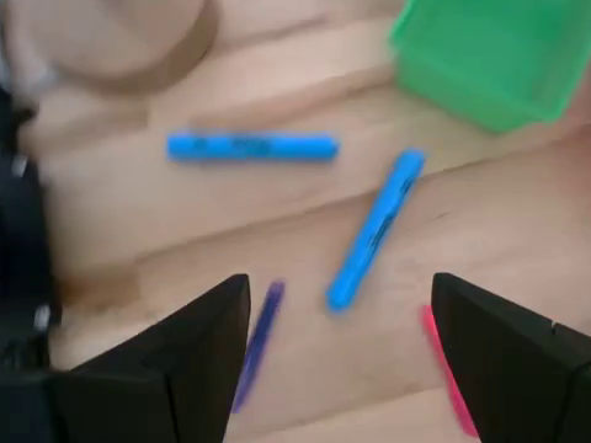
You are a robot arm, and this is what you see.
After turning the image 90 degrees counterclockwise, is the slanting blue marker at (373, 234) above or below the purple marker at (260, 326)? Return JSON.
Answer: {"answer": "above"}
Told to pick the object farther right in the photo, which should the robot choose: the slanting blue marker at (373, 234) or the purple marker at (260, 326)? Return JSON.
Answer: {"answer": "the slanting blue marker"}
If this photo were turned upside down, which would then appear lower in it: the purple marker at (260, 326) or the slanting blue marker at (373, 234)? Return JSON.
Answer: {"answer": "the slanting blue marker"}
